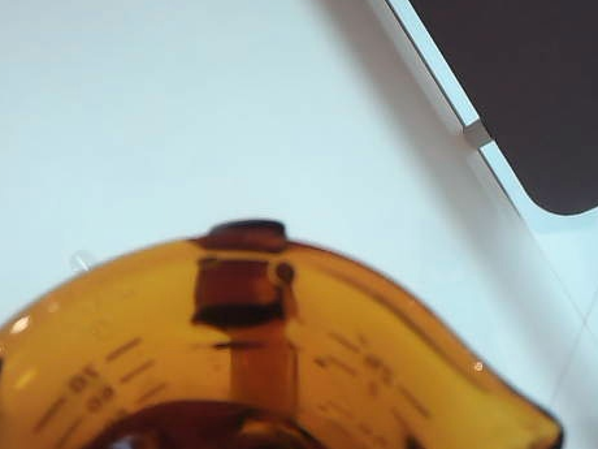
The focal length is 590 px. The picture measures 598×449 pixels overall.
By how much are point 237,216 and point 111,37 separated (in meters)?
0.112

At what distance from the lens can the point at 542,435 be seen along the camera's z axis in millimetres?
60

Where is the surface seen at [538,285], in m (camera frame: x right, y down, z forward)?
(0.210, 0.054, 0.511)

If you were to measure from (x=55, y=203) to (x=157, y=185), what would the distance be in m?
0.052

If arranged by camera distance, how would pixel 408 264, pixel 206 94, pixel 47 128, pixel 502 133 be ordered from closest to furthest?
pixel 47 128 < pixel 206 94 < pixel 408 264 < pixel 502 133

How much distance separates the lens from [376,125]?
443 millimetres

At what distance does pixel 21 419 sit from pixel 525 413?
2.19 inches

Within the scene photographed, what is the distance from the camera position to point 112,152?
0.932 feet

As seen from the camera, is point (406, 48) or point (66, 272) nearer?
point (66, 272)

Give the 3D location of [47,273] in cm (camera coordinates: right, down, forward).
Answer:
(-10.1, 2.0, 24.1)

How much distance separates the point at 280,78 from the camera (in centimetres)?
39.0

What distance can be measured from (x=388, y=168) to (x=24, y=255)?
0.264 meters

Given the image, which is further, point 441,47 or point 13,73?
point 441,47

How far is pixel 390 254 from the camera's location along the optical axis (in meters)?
0.392

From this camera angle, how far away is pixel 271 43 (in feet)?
1.310

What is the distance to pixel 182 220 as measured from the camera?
294 millimetres

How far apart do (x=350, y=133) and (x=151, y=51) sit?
150 mm

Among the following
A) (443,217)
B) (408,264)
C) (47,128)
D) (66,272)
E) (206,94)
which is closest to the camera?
(66,272)

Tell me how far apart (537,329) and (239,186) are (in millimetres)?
294

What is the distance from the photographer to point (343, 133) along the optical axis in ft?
1.355

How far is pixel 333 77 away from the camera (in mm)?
432

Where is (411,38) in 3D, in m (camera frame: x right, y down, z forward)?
(0.101, -0.167, 0.536)

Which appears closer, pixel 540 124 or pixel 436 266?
pixel 436 266
